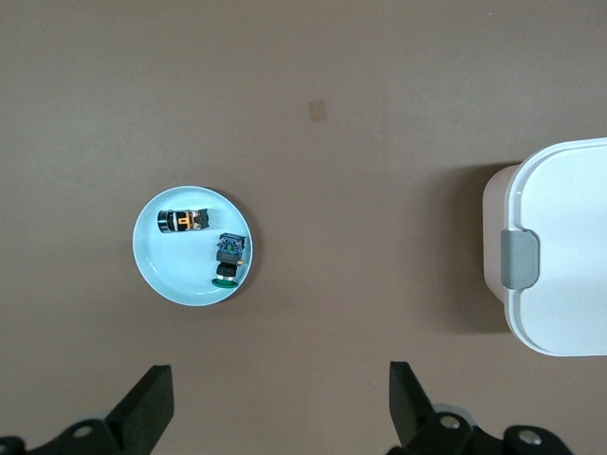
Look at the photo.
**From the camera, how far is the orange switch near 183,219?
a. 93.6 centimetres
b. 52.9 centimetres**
b.

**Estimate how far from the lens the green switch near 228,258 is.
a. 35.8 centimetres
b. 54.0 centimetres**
b.

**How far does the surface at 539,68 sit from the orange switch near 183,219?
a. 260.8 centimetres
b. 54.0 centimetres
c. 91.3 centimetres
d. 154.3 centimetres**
b.

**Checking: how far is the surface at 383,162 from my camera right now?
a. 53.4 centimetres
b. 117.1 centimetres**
a.

